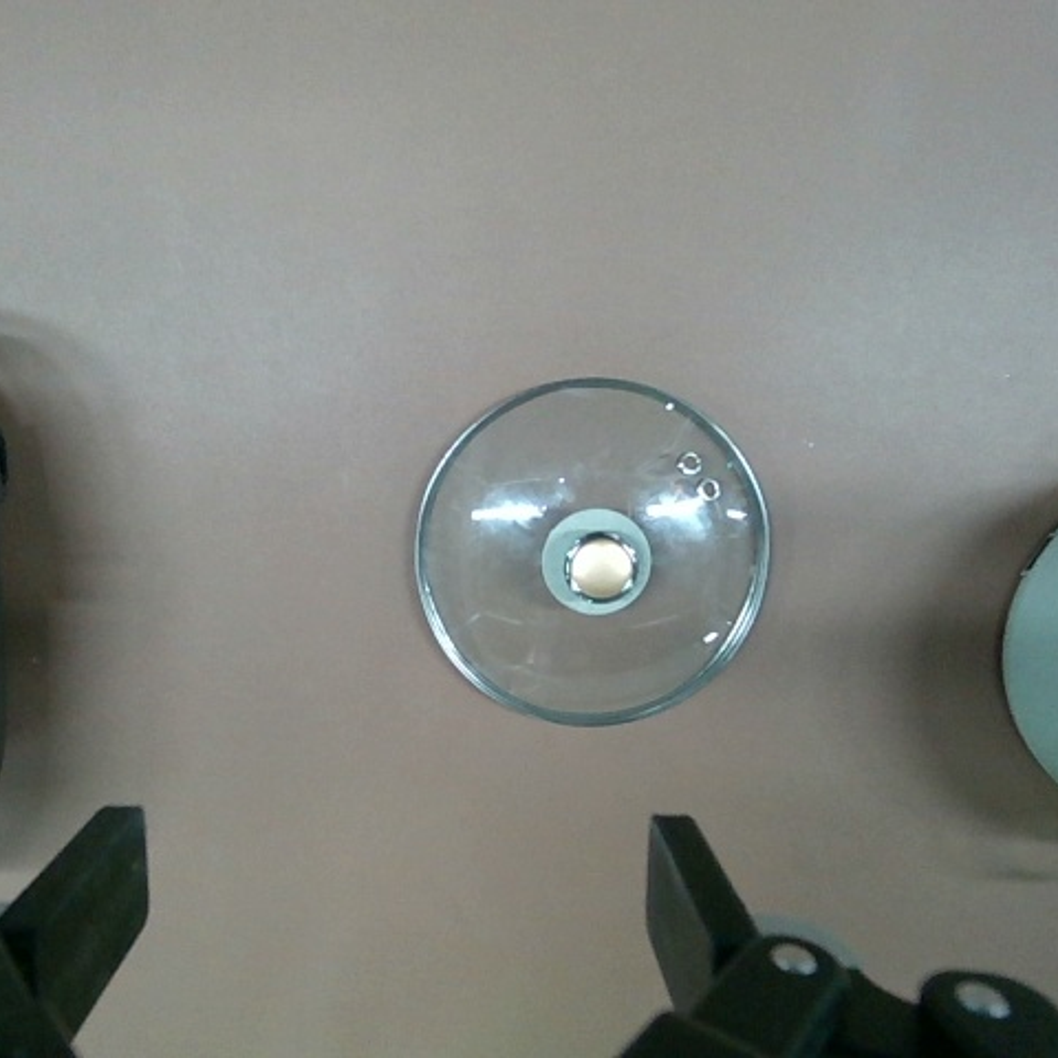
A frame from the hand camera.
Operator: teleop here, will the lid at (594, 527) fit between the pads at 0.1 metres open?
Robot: no
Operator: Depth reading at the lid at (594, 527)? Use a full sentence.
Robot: The lid at (594, 527) sits 0.545 metres from the camera.
